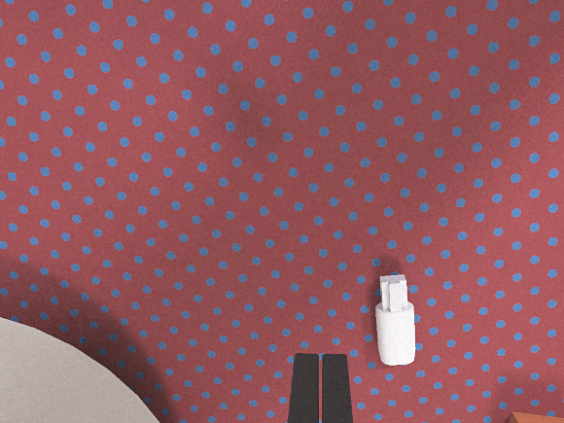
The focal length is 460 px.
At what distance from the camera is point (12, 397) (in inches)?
10.23

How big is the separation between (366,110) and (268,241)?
76 millimetres

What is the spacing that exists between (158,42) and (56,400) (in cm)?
19.7

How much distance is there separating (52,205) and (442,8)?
198 millimetres

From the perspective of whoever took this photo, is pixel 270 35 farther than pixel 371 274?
No

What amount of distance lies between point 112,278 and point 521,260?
0.200 metres

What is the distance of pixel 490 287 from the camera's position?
0.221 m

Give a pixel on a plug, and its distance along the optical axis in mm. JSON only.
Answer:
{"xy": [395, 322], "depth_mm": 218}

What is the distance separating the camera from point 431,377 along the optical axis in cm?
24.0

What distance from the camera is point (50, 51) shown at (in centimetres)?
20.5

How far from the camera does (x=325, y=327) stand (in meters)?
0.236

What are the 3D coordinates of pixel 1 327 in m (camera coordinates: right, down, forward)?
(-0.131, 0.054, 0.224)

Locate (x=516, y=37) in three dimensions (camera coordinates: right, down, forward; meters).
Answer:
(0.097, -0.072, 0.187)

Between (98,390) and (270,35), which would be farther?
(98,390)

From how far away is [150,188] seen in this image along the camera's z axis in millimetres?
220

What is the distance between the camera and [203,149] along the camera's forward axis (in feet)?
0.697

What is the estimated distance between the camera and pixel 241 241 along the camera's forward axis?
22.5 centimetres
